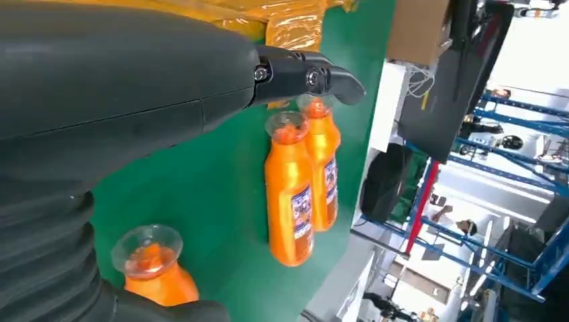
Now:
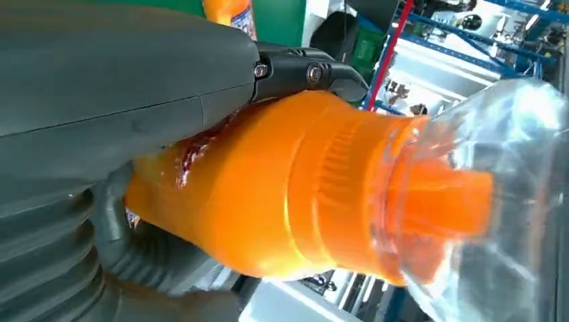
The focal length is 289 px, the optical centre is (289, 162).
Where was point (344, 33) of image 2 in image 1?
[403, 163]
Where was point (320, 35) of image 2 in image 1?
[376, 164]
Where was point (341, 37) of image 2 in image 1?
[400, 166]
